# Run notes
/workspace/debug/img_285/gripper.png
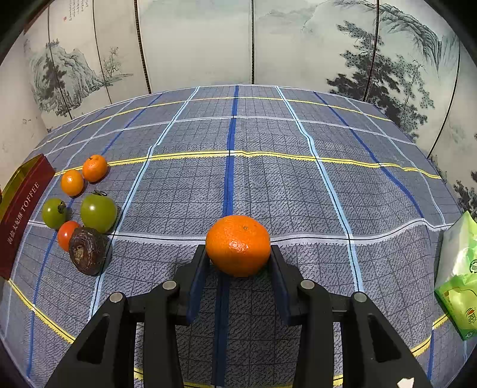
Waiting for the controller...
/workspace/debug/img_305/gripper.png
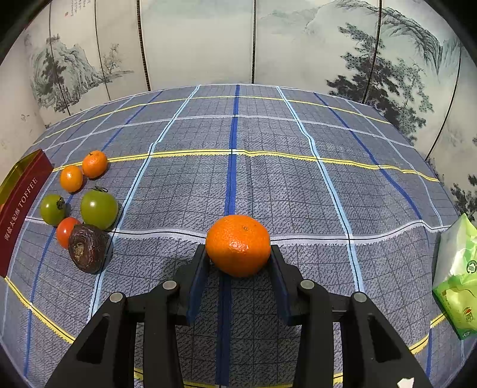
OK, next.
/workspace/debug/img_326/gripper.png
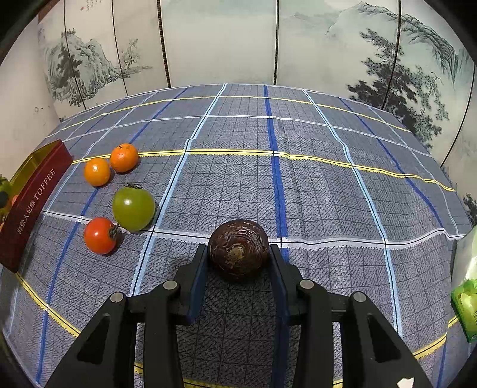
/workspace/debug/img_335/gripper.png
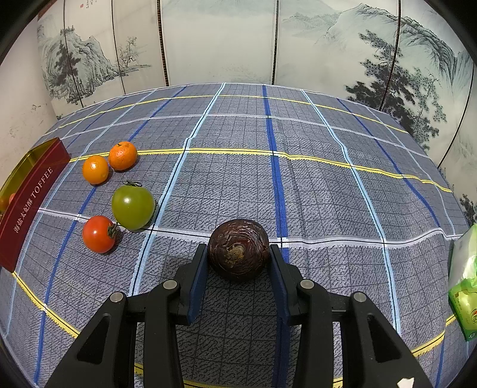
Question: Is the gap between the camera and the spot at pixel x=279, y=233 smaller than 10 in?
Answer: yes

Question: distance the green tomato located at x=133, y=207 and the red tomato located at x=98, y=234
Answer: 1.5 in

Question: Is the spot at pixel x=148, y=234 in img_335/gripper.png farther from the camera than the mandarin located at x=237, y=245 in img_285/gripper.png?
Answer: yes

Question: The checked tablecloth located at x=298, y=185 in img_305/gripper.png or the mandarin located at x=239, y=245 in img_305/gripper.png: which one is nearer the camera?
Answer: the mandarin

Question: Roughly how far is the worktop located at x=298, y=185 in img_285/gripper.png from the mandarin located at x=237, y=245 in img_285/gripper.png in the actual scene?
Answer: 3.9 in

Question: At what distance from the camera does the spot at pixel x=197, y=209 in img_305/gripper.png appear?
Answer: 6.0 in

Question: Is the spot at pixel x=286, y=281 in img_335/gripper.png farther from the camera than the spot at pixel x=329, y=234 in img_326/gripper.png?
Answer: no

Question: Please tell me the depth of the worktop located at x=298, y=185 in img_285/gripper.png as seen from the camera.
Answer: 6.7 in

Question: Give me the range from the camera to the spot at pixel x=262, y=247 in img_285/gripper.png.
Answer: 4.0 in

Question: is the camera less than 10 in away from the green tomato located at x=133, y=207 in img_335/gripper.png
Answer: yes

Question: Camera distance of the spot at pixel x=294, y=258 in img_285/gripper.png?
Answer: 4.8 in

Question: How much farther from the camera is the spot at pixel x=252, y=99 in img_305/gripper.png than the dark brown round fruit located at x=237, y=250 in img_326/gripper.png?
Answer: 9.0 in

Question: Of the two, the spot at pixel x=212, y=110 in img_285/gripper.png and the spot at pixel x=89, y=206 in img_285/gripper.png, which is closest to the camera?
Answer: the spot at pixel x=89, y=206 in img_285/gripper.png

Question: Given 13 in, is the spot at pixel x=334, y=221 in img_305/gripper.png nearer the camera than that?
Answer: yes

